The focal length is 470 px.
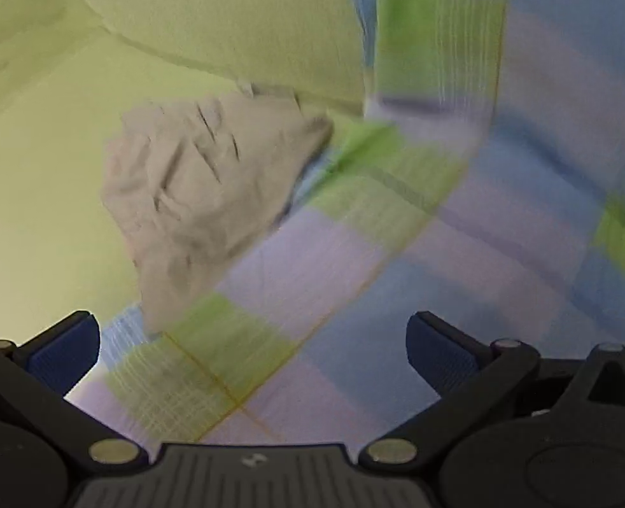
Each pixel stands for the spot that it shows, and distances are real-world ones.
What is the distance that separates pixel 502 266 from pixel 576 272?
84 millimetres

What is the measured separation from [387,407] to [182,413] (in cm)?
16.3

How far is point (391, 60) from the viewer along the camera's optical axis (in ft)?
1.634

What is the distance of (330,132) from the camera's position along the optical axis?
0.527 metres

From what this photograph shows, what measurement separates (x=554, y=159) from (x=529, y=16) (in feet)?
0.561

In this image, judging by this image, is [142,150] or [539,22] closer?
[539,22]

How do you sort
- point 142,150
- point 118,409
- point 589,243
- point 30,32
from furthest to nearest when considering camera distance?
1. point 30,32
2. point 142,150
3. point 589,243
4. point 118,409

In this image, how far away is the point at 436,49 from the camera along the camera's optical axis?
462 millimetres

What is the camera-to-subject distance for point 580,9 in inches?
12.30

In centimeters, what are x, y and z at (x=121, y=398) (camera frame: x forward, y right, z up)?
(35.5, -15.5, -12.4)

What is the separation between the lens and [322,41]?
0.519 m

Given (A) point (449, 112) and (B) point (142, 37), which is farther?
(B) point (142, 37)

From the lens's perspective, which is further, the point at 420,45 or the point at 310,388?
the point at 420,45

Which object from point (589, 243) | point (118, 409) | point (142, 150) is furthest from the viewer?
point (142, 150)

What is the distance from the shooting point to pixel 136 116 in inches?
25.16

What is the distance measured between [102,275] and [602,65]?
59.4cm

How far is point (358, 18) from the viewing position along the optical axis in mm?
466

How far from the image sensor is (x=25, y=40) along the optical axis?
777 mm

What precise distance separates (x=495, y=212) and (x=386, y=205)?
116 mm

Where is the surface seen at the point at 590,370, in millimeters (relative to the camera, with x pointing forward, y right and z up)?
(77, 54, -24)

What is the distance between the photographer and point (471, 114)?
510 millimetres

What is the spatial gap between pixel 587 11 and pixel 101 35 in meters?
0.846

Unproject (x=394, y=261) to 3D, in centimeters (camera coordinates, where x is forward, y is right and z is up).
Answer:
(43.4, 7.7, -0.8)
